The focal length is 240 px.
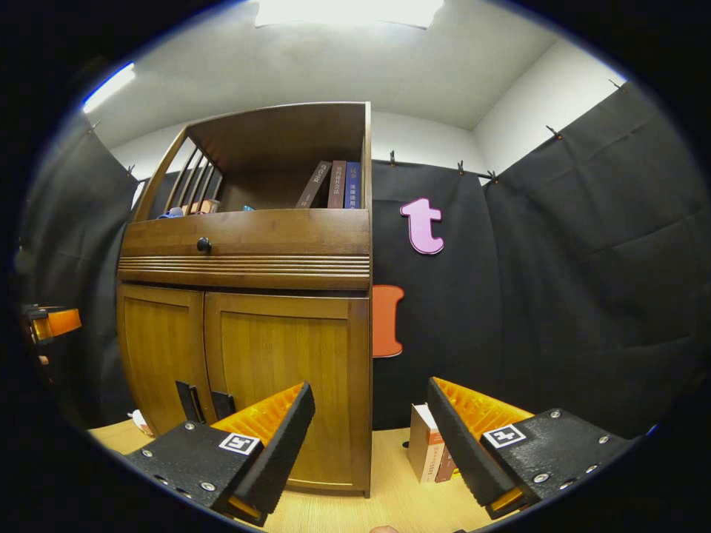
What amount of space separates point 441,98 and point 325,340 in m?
2.823

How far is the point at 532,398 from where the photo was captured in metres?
0.638

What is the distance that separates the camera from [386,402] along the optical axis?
852mm

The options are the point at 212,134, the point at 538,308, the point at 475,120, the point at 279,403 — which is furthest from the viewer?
the point at 475,120

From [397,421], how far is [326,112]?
137.6 centimetres

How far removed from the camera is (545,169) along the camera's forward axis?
75.1 cm

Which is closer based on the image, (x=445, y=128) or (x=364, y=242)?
(x=364, y=242)

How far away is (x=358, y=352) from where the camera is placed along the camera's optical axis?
1.189ft

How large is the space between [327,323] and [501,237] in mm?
1098

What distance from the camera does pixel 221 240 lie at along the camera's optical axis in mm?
388

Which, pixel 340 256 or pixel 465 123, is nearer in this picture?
pixel 340 256

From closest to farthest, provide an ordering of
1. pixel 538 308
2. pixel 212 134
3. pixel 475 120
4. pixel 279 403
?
pixel 279 403 < pixel 212 134 < pixel 538 308 < pixel 475 120

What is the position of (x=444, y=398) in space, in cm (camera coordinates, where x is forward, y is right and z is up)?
(10.4, 4.8, -8.2)

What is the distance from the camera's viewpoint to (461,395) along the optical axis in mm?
105

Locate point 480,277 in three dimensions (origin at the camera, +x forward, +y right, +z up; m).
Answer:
(1.006, 0.588, -0.055)

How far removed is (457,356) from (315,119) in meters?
1.178

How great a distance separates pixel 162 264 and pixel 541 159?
1.475 metres

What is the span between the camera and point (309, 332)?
369 mm

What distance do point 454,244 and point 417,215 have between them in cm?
23.9

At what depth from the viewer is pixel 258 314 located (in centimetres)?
37.0

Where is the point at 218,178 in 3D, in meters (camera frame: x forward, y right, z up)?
(0.866, -0.620, 0.453)

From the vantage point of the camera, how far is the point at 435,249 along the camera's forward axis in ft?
3.398

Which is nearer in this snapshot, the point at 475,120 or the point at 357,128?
the point at 357,128
